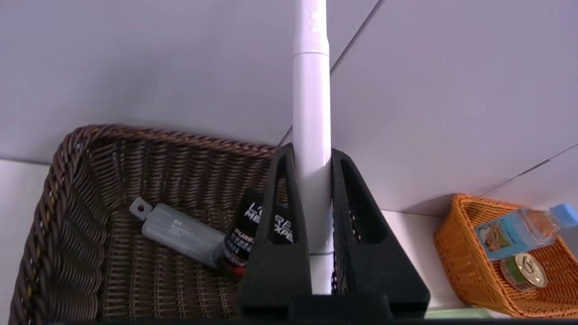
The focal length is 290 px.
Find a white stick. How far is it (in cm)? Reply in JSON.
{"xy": [312, 109], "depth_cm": 12.1}
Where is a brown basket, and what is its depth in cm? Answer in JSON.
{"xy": [482, 288], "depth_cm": 42.5}
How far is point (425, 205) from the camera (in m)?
0.519
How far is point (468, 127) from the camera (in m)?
0.355
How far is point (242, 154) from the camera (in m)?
0.309
